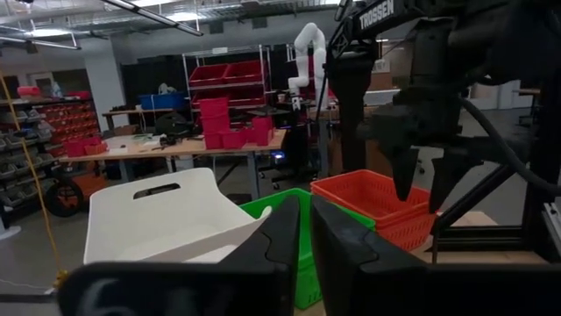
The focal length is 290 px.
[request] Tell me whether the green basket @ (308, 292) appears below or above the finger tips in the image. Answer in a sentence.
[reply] The green basket @ (308, 292) appears below the finger tips in the image.
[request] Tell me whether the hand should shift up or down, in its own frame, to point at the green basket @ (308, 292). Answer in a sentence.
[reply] To aim directly at the green basket @ (308, 292), the end effector must shift, in its own frame, down.
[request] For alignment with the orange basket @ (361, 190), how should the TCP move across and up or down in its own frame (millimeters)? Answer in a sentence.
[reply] The alignment correction needed for the orange basket @ (361, 190) in the end effector's frame is 127 mm to the right and 163 mm down.
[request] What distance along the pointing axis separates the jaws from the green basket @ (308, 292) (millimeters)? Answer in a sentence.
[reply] Along the tool axis, the green basket @ (308, 292) sits beyond the tool tip by 130 mm.
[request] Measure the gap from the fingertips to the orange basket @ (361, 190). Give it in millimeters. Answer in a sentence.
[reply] The gap from the gripper tips to the orange basket @ (361, 190) is around 410 mm.
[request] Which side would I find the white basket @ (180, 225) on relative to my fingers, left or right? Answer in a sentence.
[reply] Horizontally, the white basket @ (180, 225) is offset from the gripper to the left.
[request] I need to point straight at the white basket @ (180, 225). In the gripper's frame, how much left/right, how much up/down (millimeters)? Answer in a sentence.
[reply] Aligning the claw with the white basket @ (180, 225) in gripper coordinates takes 147 mm to the left and 154 mm down.
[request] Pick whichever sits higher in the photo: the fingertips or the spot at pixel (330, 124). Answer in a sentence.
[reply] In the photo, the spot at pixel (330, 124) appears higher than the fingertips.
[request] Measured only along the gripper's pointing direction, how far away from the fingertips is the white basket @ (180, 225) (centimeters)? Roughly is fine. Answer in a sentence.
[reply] Ignoring sideways offset, the white basket @ (180, 225) is ahead of the fingertips along the tool axis by 23 cm.
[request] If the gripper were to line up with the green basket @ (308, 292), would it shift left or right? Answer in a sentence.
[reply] To bring the tool in line with the green basket @ (308, 292), nudge it right.
